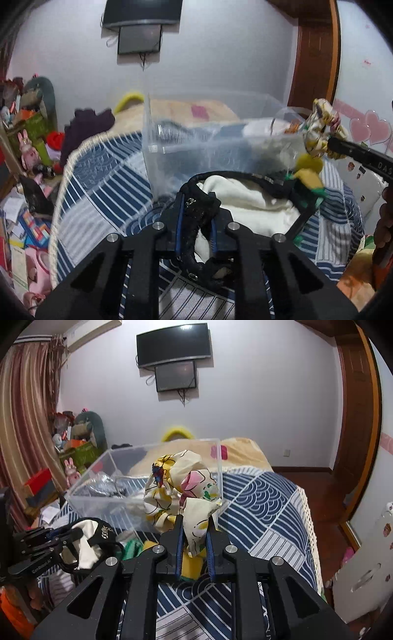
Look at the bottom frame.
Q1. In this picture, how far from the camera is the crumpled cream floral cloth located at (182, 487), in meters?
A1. 0.120

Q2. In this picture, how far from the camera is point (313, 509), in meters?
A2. 1.116

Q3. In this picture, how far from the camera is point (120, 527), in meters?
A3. 0.225

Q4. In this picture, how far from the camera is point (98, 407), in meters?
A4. 1.413

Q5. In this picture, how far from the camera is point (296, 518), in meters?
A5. 0.188

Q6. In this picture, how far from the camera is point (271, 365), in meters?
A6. 1.043

